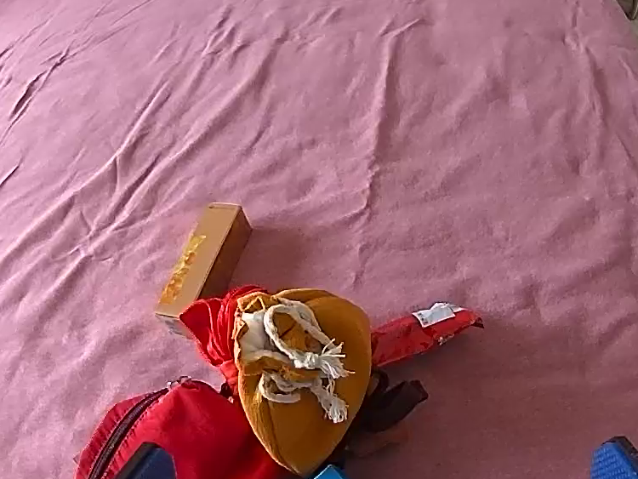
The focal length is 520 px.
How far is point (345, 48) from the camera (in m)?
0.631
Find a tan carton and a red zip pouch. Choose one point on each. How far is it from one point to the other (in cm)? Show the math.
Tan carton: pixel (206, 259), depth ≈ 43.4 cm
Red zip pouch: pixel (199, 424), depth ≈ 32.3 cm
Gap in the image plane ≈ 12.1 cm
Depth gap = 43.4 - 32.3 = 11.1 cm
Total distance = √(gap in the image plane² + depth gap²) = √(12.1² + 11.1²) = 16.4 cm
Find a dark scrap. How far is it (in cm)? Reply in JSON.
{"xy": [395, 407], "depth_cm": 32.7}
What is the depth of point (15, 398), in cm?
41.5
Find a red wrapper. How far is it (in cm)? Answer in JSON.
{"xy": [430, 327], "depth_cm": 39.0}
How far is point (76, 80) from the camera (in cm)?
68.6
